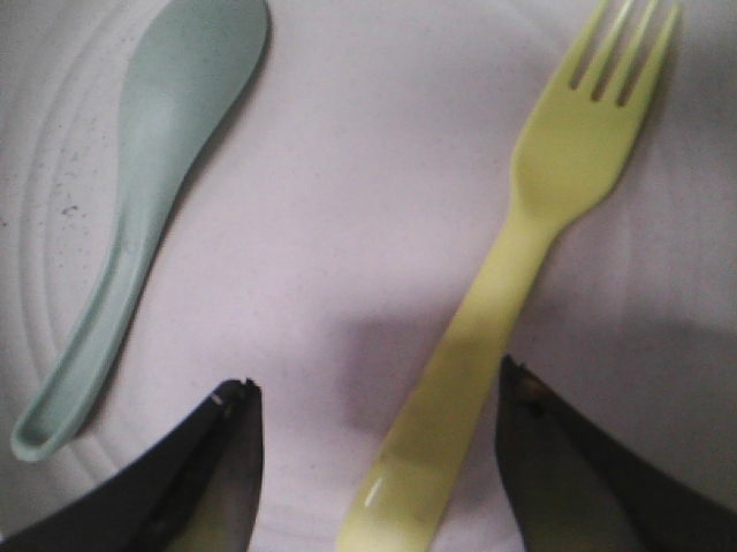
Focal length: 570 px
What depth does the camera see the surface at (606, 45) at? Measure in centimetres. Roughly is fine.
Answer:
14 cm
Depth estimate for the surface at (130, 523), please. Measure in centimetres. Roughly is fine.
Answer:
7 cm
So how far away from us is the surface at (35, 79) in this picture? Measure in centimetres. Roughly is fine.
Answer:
18 cm
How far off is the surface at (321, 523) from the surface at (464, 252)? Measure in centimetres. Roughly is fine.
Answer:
8 cm
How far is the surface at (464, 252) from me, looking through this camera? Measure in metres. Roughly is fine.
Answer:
0.15 m
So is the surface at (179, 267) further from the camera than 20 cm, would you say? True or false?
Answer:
false
